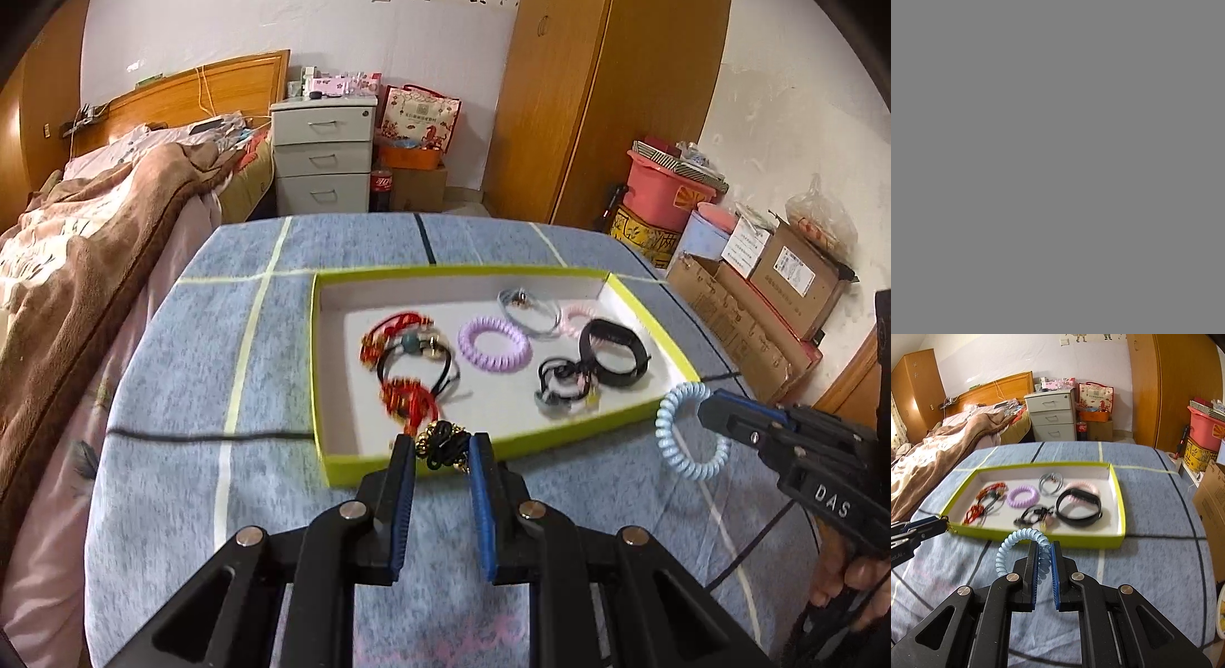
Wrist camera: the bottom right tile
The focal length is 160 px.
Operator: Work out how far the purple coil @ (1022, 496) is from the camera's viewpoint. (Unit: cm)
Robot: Around 26.8 centimetres.
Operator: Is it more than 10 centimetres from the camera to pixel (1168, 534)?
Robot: Yes.
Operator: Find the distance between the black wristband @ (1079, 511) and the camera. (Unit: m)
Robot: It's about 0.232 metres away.
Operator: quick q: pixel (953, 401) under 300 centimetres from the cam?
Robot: Yes.
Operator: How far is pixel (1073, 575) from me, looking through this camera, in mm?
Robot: Approximately 77 millimetres.
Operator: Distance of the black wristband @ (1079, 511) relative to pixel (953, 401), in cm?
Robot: Straight line: 239.8 centimetres.
